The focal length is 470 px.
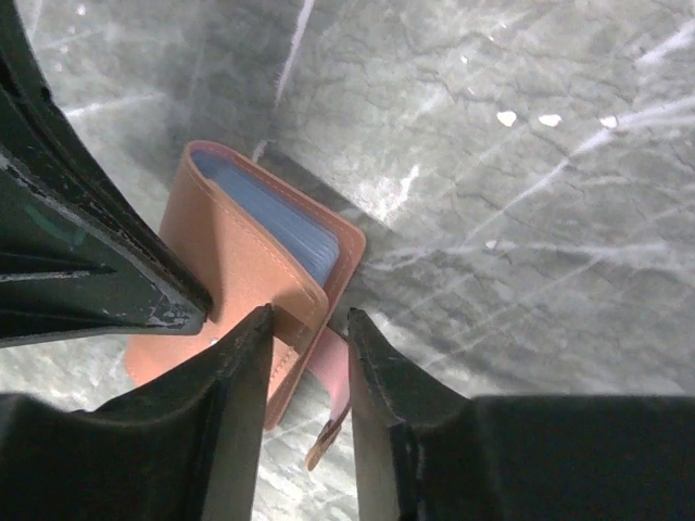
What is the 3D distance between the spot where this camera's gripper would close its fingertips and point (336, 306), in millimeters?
24

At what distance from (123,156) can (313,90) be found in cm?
9.9

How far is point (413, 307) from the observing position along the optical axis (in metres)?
0.158

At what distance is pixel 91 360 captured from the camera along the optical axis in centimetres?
25.9

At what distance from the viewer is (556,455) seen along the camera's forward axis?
0.031 m

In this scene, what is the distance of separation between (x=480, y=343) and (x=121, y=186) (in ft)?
0.540

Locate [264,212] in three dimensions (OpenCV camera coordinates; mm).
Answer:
(-28, -16, 158)

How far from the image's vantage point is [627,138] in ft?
0.386

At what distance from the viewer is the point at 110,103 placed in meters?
0.193

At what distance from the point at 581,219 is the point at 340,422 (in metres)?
0.115

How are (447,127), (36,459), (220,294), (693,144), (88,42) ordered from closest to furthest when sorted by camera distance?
(36,459) < (693,144) < (447,127) < (220,294) < (88,42)

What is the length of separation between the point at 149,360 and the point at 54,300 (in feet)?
0.195

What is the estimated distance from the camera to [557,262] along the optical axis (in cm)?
13.3

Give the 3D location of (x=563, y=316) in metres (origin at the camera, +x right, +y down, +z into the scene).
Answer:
(0.061, 0.016, 0.137)

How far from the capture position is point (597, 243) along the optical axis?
0.418 feet

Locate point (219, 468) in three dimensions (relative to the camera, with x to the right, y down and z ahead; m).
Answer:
(-0.020, 0.033, 0.074)

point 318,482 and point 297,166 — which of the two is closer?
point 297,166

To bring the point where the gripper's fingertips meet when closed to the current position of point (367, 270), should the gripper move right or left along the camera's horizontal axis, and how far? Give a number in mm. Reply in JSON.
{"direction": "right", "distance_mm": 19}

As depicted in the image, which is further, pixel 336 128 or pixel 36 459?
pixel 336 128

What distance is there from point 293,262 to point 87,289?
0.206ft

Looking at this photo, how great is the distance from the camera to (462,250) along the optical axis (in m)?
0.145

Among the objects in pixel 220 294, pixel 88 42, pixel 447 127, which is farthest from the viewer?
pixel 88 42

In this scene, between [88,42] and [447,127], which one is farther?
[88,42]

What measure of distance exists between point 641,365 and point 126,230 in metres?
0.149

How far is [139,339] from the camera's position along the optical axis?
7.50 inches

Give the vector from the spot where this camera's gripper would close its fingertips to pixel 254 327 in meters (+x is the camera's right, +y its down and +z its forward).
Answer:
(-0.012, -0.001, -0.028)

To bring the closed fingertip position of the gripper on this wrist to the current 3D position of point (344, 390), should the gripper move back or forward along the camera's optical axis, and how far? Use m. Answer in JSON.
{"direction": "forward", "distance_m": 0.031}
